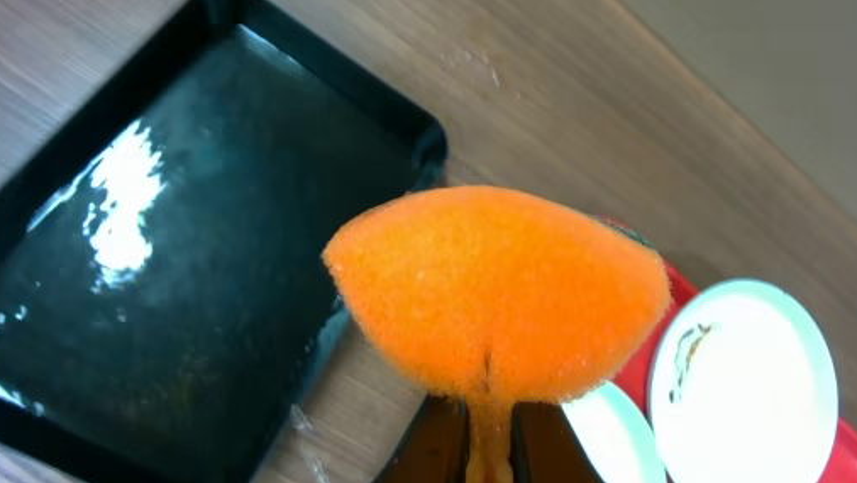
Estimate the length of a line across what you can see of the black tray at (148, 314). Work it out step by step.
Real size ≈ 27.7 cm
Edges: (38, 458), (309, 32)
Apparent size = √((309 - 38)² + (458 - 32)²) = 505 px
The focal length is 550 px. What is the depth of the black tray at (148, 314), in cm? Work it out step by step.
Distance = focal length × real size / apparent size = 550 × 27.7 / 505 = 30.2 cm
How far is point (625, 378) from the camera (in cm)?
42.9
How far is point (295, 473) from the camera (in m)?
0.33
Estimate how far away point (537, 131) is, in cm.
45.5
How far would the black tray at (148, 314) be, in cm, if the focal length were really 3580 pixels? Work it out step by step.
Distance = focal length × real size / apparent size = 3580 × 27.7 / 505 = 196.4 cm
